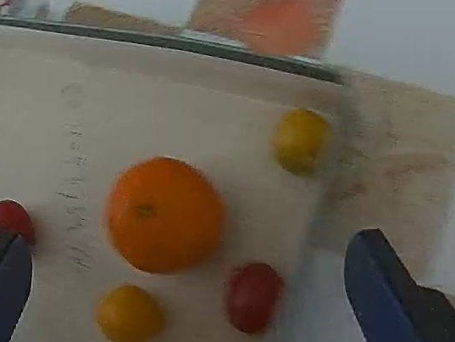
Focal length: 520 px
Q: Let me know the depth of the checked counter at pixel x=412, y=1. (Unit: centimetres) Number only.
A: 18.6
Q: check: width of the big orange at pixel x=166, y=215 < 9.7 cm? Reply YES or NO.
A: YES
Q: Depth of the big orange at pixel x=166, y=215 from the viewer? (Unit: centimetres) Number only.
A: 15.7
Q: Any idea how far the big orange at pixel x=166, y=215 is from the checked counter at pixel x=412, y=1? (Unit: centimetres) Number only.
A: 12.2
